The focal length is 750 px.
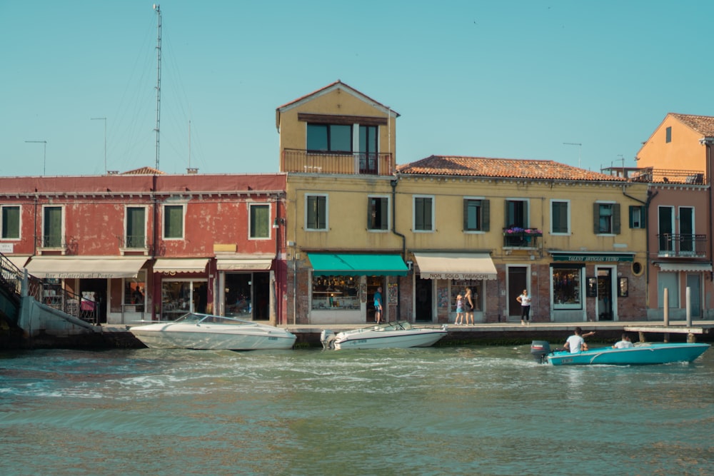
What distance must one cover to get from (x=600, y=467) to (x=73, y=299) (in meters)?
23.9

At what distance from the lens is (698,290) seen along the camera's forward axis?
34.9 m

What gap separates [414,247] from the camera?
32000 mm

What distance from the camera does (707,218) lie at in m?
35.1

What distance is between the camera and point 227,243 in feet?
102

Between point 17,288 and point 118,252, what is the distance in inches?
185

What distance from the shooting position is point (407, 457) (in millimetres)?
13570

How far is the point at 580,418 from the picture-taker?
16.4 meters

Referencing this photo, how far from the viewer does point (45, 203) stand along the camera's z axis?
31.4 metres

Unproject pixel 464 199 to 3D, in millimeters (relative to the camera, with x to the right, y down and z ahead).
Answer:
(4678, -1679, 32500)

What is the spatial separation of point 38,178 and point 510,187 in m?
20.2

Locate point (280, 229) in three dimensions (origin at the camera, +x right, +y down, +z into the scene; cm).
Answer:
(-315, -35, 3092)

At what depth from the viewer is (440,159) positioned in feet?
114

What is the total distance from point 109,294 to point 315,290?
8.59m

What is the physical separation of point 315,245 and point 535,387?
13518 mm

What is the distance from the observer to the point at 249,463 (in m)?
13.2

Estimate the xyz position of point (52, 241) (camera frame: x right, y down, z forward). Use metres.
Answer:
(-12.78, 0.15, 31.33)

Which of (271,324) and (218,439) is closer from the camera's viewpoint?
(218,439)

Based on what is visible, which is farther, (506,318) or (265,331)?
(506,318)

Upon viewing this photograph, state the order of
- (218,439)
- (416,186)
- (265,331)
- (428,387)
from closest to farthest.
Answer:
1. (218,439)
2. (428,387)
3. (265,331)
4. (416,186)

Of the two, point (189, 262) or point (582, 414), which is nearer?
point (582, 414)

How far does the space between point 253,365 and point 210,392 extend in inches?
171

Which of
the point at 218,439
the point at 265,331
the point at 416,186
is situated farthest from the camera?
the point at 416,186
